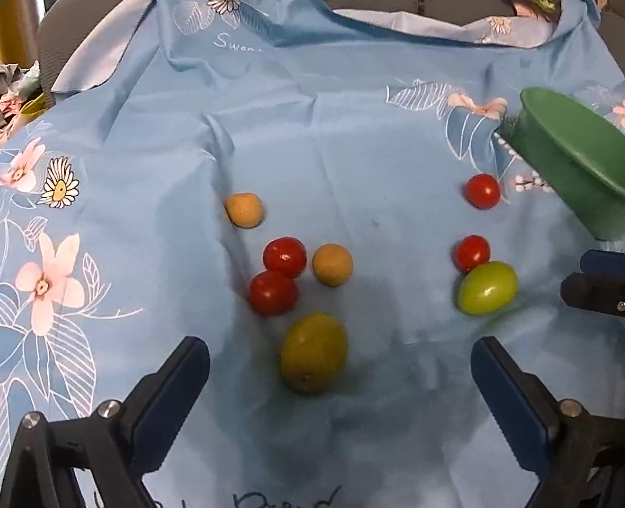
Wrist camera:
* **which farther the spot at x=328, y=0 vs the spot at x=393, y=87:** the spot at x=328, y=0
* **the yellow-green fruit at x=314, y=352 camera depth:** 151 mm
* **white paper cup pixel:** white paper cup not visible
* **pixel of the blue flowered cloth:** x=344, y=125
